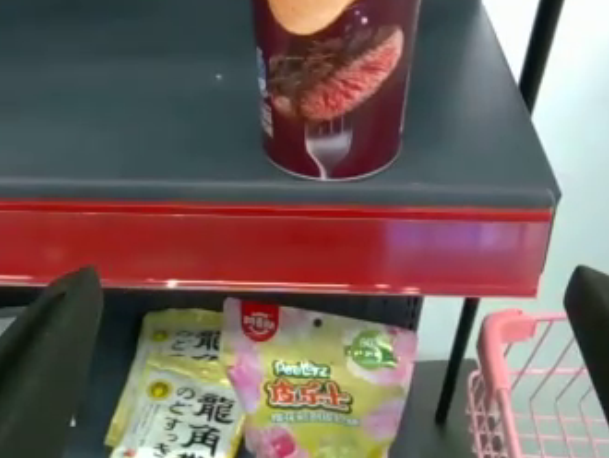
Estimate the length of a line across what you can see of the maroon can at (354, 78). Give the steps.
True size: about 6.1 cm
Endpoints: (259, 78), (408, 78)
Size in the image = 408 - 259 = 149 px
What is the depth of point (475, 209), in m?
0.26
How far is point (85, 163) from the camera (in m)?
0.28
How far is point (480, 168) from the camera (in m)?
0.27
